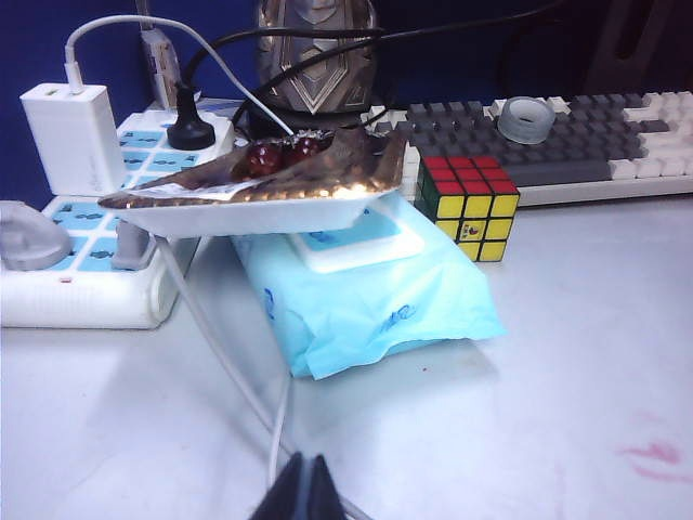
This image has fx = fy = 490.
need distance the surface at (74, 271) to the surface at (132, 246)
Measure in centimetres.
3.6
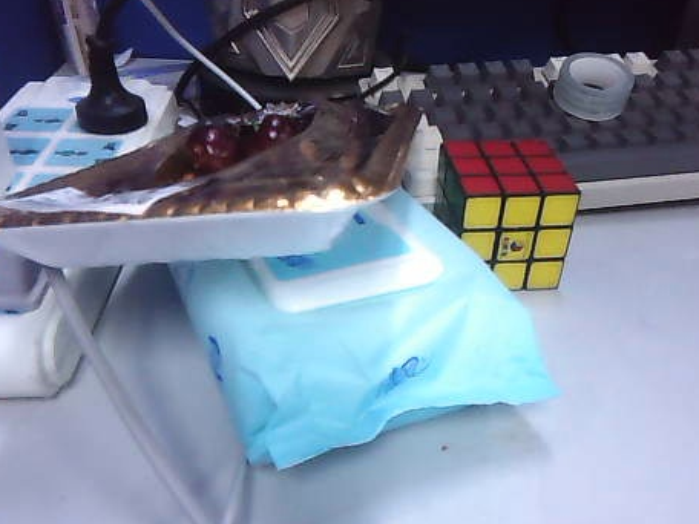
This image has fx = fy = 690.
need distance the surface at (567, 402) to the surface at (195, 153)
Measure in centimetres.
19.3
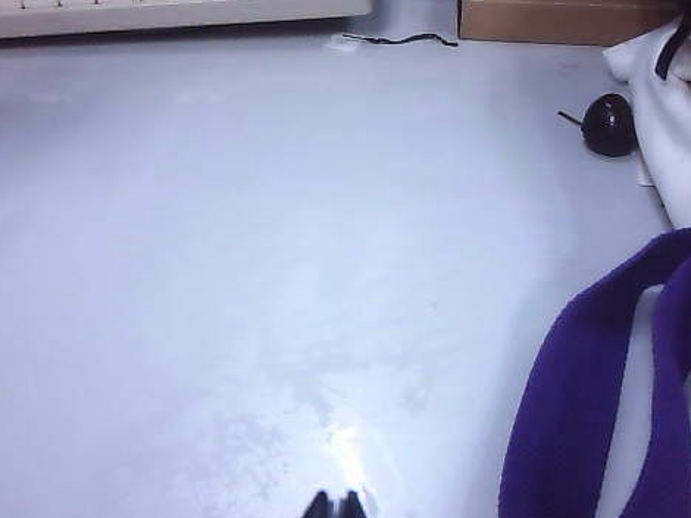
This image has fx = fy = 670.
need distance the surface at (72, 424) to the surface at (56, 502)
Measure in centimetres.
3.0
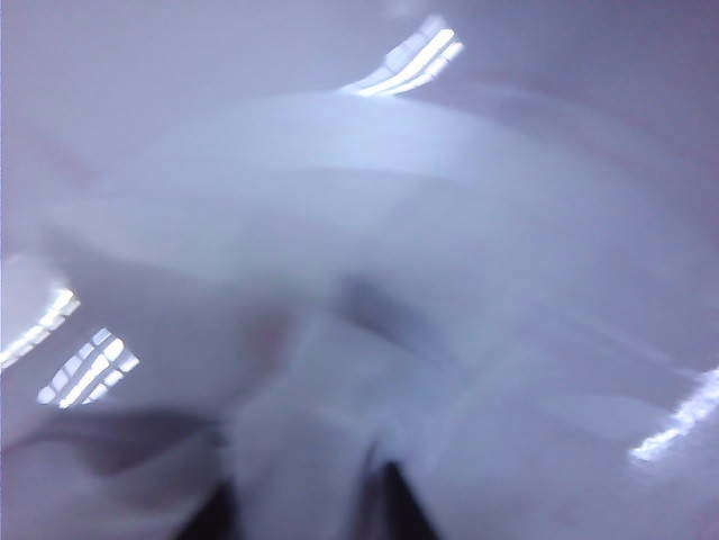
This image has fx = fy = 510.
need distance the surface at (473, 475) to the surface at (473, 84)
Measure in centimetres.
7.5
